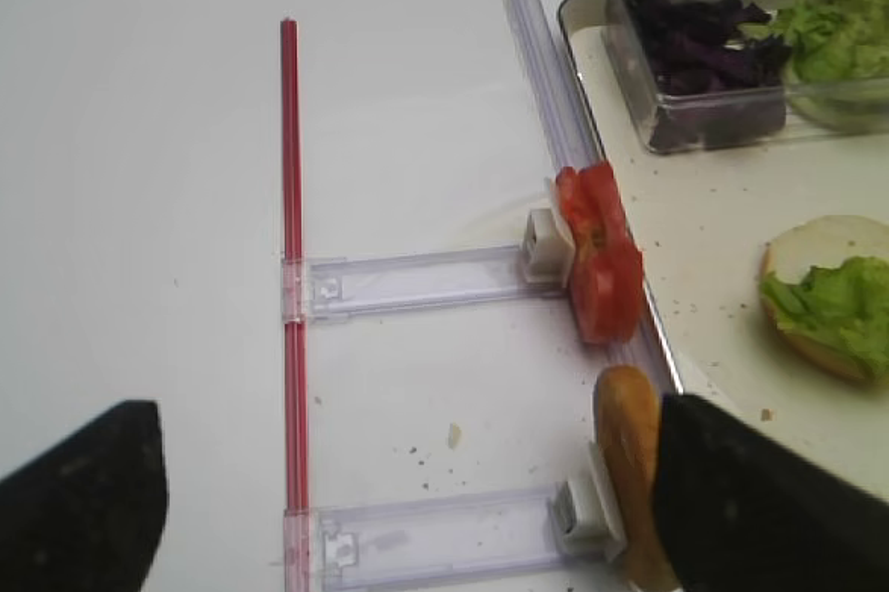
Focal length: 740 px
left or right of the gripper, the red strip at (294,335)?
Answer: Left
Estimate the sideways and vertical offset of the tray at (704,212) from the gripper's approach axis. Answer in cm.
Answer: 17.4 cm right / 5.2 cm down
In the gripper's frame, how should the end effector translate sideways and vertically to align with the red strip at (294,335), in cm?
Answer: 5.8 cm left / 10.4 cm down
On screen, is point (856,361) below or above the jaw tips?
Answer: Above
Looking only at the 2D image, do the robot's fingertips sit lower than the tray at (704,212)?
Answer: Yes
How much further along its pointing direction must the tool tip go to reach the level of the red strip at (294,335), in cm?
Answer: 25.5 cm
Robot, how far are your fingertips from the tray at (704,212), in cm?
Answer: 35.8 cm
